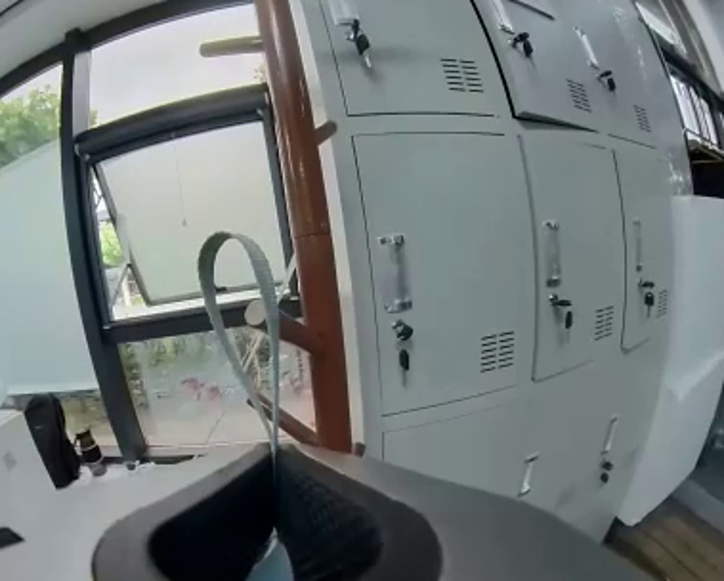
### What's the distance from my viewpoint to the spot at pixel (x=404, y=52), in m?
0.411 m.

### What's the distance from my viewpoint to the spot at pixel (x=58, y=165), in m?
0.773 m.

### What's the distance from my viewpoint to the coat stand at (x=304, y=230), in m?
0.227 m.

### What's the distance from my viewpoint to the spot at pixel (x=203, y=71), in m?
0.987 m.

### What's the distance from my viewpoint to the spot at pixel (x=60, y=444), in m?
0.746 m.

### What's the distance from my viewpoint to the spot at pixel (x=186, y=287), in m?
1.231 m.

### Depth estimate for the spot at pixel (x=470, y=467), please. Measure in m.
0.518 m.

### How far back from the lens is the spot at pixel (x=140, y=117), in m?
0.853 m.

